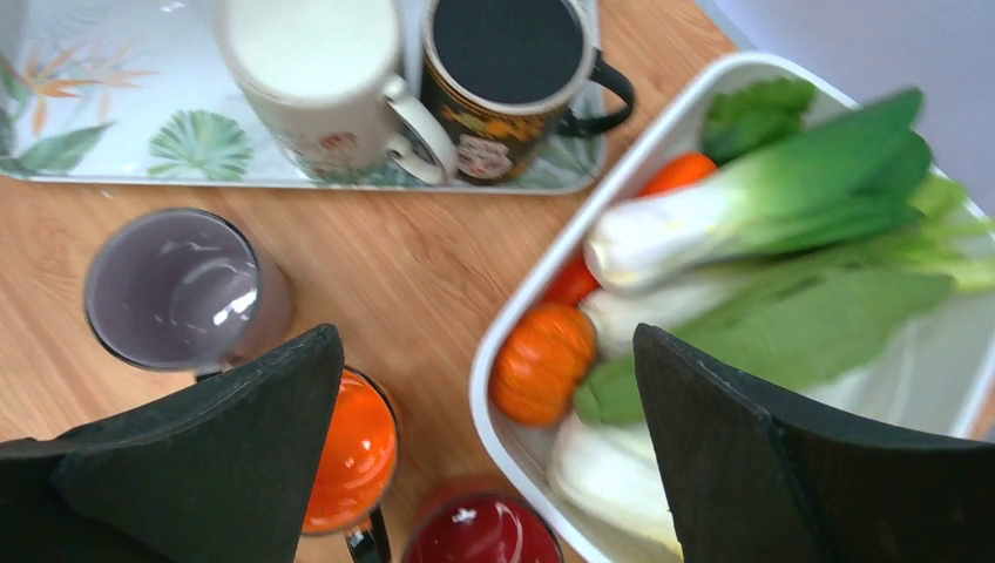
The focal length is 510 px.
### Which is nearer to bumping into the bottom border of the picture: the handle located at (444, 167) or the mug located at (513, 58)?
the handle

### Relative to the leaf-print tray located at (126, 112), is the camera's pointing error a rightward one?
yes

